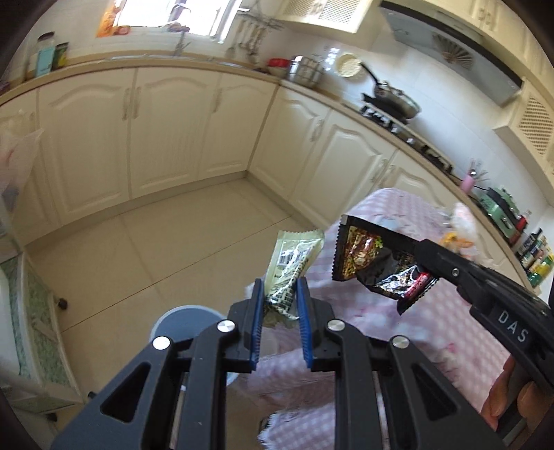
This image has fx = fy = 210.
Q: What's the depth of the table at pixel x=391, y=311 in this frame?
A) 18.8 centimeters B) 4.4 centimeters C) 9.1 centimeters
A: A) 18.8 centimeters
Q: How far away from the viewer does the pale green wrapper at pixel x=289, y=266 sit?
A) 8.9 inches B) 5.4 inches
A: B) 5.4 inches
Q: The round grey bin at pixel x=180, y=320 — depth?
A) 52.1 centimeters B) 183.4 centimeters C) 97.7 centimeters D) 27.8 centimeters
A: A) 52.1 centimeters
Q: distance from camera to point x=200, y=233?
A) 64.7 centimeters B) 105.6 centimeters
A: B) 105.6 centimeters
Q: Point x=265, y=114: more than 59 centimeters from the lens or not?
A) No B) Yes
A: B) Yes
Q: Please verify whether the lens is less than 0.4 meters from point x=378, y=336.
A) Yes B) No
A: A) Yes
